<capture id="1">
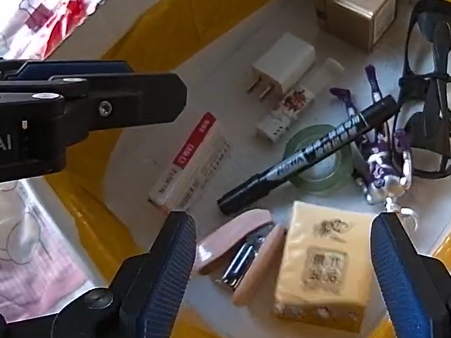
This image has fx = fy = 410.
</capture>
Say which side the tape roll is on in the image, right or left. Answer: right
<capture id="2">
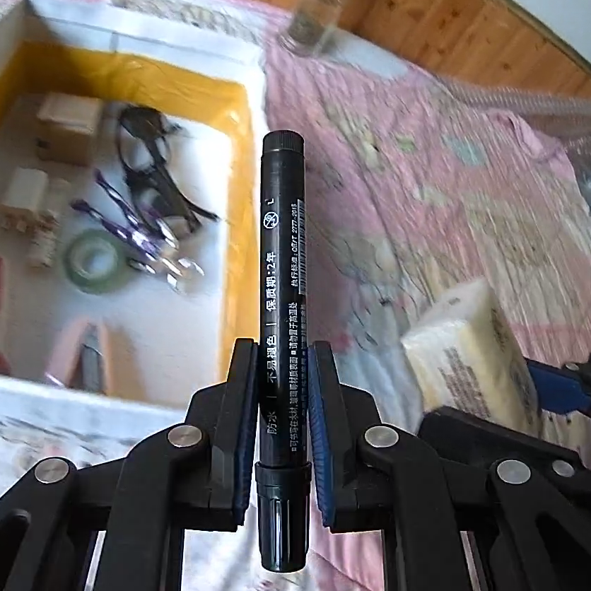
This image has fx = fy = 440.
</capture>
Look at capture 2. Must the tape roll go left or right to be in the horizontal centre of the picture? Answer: right
